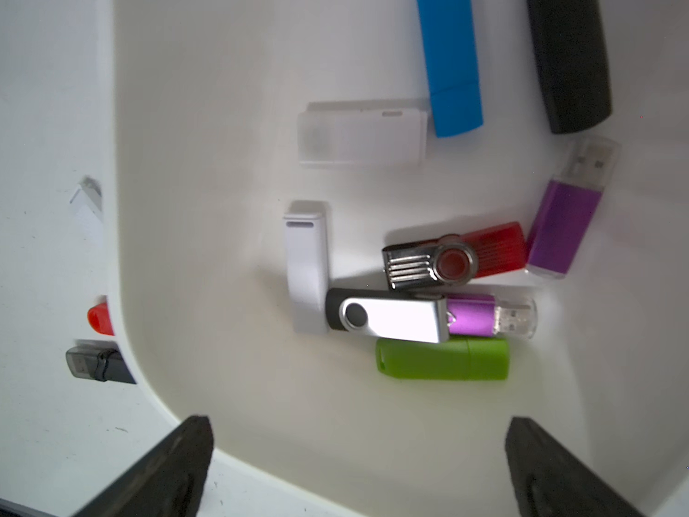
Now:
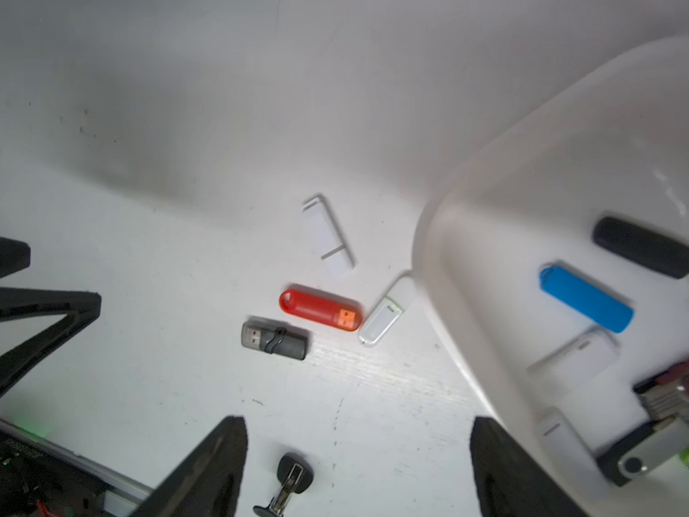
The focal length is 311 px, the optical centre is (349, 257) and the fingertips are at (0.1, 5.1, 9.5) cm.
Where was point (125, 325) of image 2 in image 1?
out of view
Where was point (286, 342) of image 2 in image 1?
[114, 366]
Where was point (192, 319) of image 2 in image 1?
[23, 352]
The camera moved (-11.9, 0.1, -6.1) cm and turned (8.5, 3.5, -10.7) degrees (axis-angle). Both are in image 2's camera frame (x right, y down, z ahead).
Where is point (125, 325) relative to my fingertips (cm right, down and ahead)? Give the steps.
Match in image 1: out of view, so can't triangulate
Estimated depth ~ 26.6 cm
Right of the camera ~ -19.2 cm
Down from the camera ~ 5.4 cm
From the fingertips = (right, down, depth) - fingertips = (-19.2, 5.4, 26.6) - (0.1, 5.1, 9.5) = (-19.3, 0.3, 17.1) cm
Between the fingers? no
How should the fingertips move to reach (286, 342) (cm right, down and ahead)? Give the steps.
Match in image 1: (114, 366)
Lens distortion: small
Corrected for the turn = (114, 366) rotated by (-8.5, -3.5, 10.7) degrees = (45, 374)
Parallax in x = 45 - 286 = -241 px
Pixels from centre = 45 - 349 = -304 px
Depth = (focal length * move right - pixels from centre * move ahead) / parallax = (311 * (-11.9) - (-304) * (-6.1)) / (-241) = (-3700.9 - 1854.4) / (-241) = -5555.3 / (-241) = 23.1 cm
Right of the camera ~ -4.6 cm
Down from the camera ~ 5.8 cm
From the fingertips = (right, down, depth) - fingertips = (-4.6, 5.8, 23.1) - (0.1, 5.1, 9.5) = (-4.7, 0.7, 13.6) cm
Between the fingers? no
